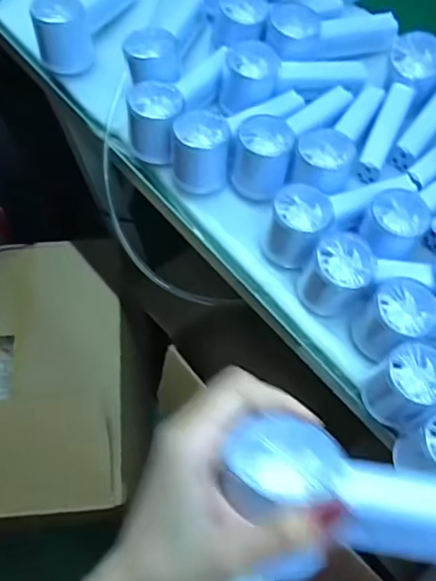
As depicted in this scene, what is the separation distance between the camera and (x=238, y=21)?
58.8 centimetres

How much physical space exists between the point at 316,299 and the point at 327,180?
0.12 m

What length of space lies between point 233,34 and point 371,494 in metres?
0.51

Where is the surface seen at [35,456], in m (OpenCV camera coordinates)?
(-0.311, 0.289, 0.878)

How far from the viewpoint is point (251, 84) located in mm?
566

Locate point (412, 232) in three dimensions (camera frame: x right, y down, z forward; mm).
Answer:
(174, -48, 466)

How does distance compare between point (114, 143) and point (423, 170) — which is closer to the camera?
point (423, 170)

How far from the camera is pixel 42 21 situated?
0.60 m

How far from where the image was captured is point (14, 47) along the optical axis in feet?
2.27

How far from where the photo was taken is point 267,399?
251mm

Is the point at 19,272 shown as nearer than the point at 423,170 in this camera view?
No

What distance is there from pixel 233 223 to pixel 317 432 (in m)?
0.32

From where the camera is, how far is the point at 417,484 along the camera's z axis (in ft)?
0.86

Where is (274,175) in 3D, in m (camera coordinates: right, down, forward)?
(0.057, -0.108, 0.527)

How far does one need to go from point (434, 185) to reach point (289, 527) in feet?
1.32

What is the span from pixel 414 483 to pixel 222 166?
36.9 centimetres

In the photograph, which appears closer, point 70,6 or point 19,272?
point 70,6

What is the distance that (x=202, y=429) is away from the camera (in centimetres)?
23.5

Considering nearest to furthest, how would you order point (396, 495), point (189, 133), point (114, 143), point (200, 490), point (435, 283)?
point (200, 490)
point (396, 495)
point (435, 283)
point (189, 133)
point (114, 143)

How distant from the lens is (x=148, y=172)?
0.58 m

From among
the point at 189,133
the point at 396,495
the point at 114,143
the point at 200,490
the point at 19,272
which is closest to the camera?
the point at 200,490

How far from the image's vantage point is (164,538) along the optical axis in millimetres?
224

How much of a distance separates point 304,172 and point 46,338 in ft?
1.95
